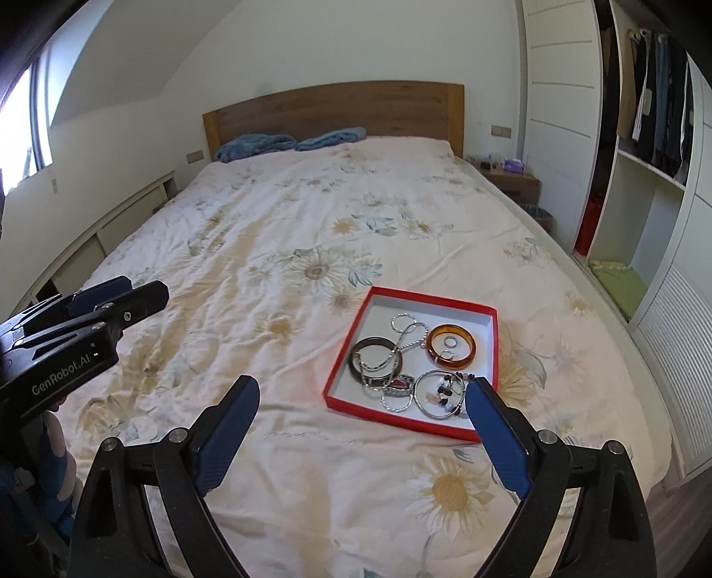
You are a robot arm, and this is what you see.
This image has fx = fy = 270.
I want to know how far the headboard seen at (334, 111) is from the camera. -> approx. 1.49 m
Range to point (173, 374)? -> approx. 0.37 m
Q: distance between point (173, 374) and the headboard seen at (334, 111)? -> approx. 1.79 m
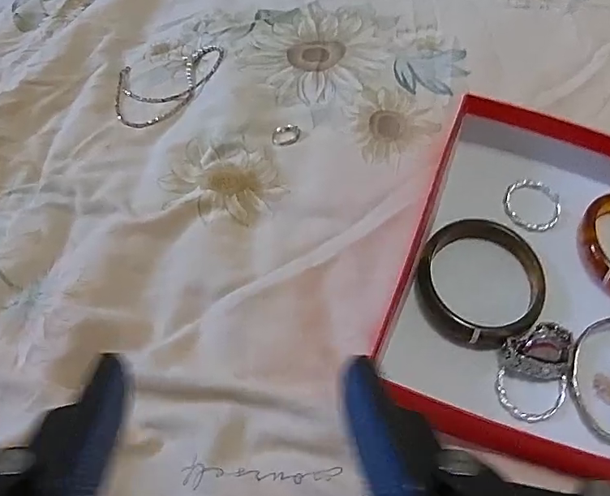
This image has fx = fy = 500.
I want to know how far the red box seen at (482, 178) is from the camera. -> approx. 0.31 m
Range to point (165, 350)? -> approx. 0.26 m
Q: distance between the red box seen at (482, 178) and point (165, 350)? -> approx. 0.22 m
